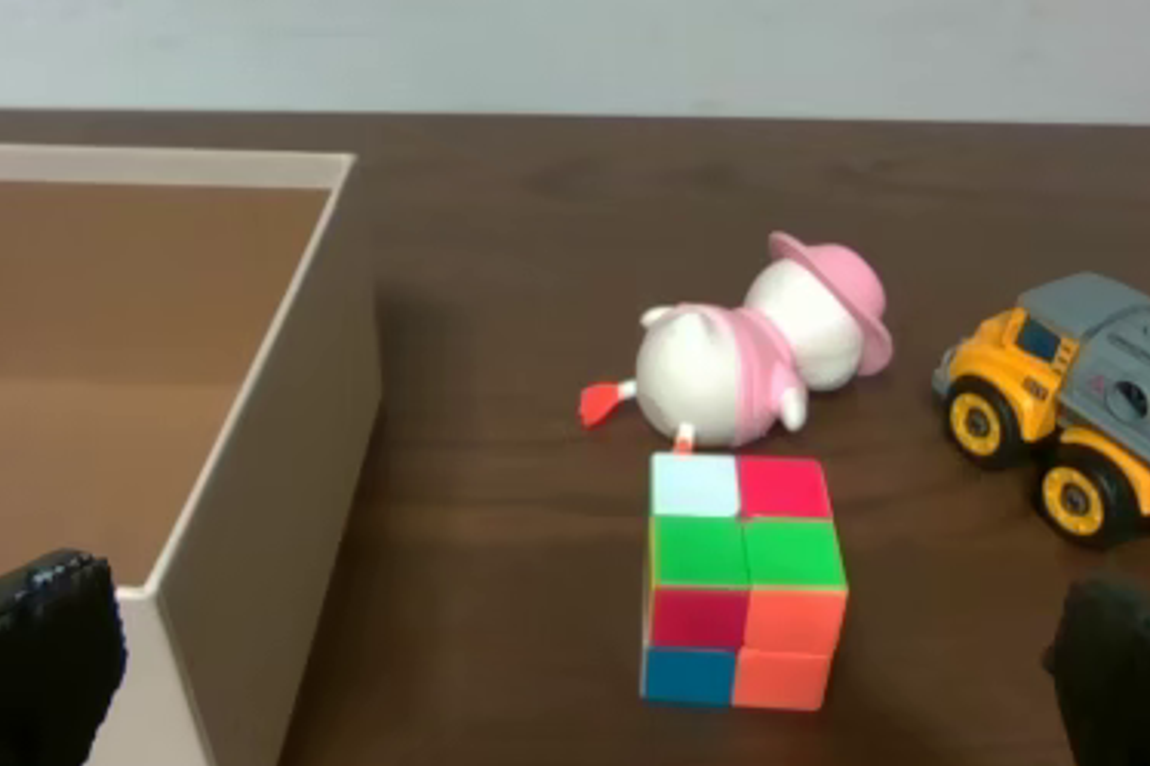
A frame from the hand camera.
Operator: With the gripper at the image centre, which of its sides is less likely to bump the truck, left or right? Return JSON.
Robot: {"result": "left"}
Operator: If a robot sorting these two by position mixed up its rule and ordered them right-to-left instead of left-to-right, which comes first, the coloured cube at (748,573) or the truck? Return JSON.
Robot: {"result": "the truck"}
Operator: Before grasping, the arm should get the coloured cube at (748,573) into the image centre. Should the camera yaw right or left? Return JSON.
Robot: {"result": "right"}
